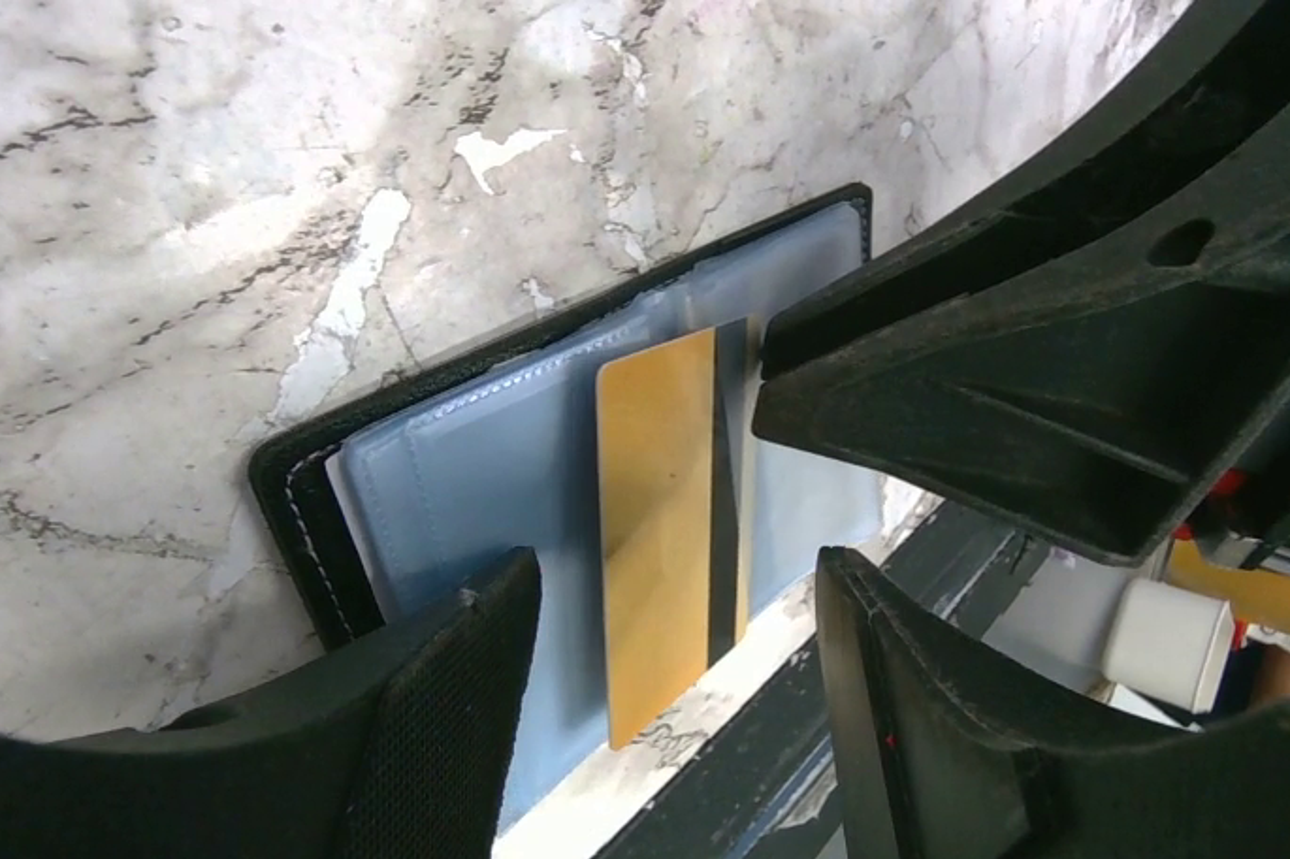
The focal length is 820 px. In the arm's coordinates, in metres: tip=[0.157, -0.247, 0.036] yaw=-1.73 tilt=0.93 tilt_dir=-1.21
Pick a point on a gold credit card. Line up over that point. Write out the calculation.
Gold credit card: pixel (671, 434)
Where the gripper would land: (616, 534)
Gap right in the image ≈ 0.017 m
Gap up in the image ≈ 0.015 m
Image right, in the arm's axes = (cos(yaw), sin(yaw)) = (cos(-1.73), sin(-1.73)) = (-0.159, -0.987)
Image up, in the arm's axes = (-sin(yaw), cos(yaw)) = (0.987, -0.159)
Move = gap right * image right + gap up * image up = 0.017 * (-0.159, -0.987) + 0.015 * (0.987, -0.159) = (0.012, -0.019) m
Goal = tip + move = (0.157, -0.247) + (0.012, -0.019) = (0.169, -0.266) m
Distance to move = sqrt(0.012^2 + (-0.019)^2) = 0.022 m
Lined up before the move (within 0.02 m)? 0.022 >= 0.02, so no
